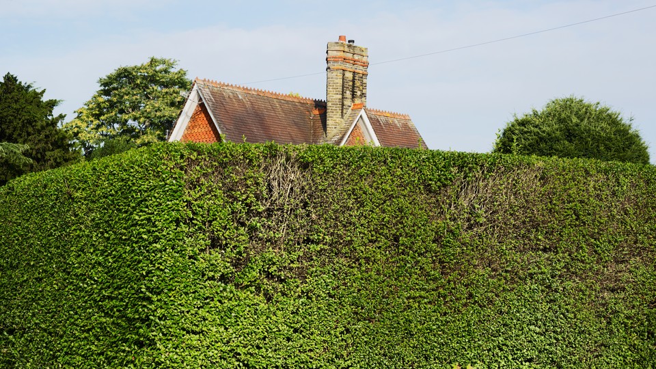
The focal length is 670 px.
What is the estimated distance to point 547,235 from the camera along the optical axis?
11.5 metres

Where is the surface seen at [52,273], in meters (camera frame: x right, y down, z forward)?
(-4.46, 1.45, 10.81)

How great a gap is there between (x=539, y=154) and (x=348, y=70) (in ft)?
27.2

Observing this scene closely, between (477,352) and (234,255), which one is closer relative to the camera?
(234,255)

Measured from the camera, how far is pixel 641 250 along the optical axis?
12.9 m

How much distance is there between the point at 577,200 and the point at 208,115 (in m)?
14.9

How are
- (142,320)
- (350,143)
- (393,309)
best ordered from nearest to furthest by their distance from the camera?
(142,320) < (393,309) < (350,143)

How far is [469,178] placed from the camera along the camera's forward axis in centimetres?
1062

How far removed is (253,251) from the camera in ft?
28.8

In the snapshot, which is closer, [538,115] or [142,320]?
[142,320]

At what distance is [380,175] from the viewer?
994cm

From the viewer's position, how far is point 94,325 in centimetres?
933

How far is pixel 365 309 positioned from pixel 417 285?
0.95 meters

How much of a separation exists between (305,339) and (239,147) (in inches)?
109

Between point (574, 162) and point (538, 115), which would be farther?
point (538, 115)

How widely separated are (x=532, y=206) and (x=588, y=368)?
327cm

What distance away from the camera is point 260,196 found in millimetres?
8938

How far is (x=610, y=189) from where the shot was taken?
12414 mm

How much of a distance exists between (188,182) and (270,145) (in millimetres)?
1270

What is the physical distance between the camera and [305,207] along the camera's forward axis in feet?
30.6

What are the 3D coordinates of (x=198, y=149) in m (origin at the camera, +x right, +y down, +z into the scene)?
(-1.66, -0.45, 8.55)

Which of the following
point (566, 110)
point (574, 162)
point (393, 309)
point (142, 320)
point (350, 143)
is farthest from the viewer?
point (350, 143)

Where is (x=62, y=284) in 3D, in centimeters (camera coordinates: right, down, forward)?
(-416, 157, 1046)
